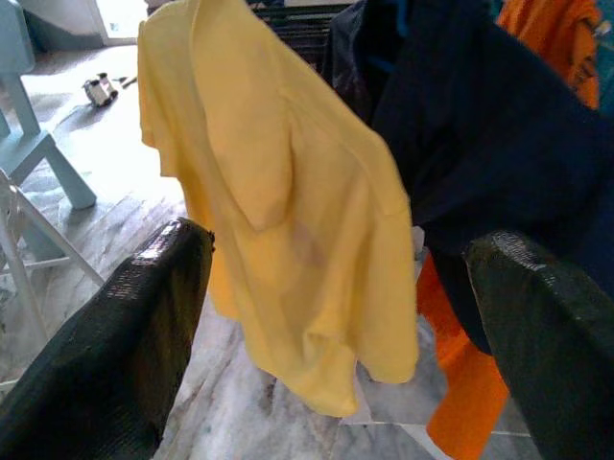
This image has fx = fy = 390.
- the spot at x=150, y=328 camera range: 6 centimetres.
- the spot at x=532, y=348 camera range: 7 centimetres.
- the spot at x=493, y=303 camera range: 9 centimetres.
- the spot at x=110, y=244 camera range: 114 centimetres.
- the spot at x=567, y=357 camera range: 7 centimetres.
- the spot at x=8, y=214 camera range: 66 centimetres.
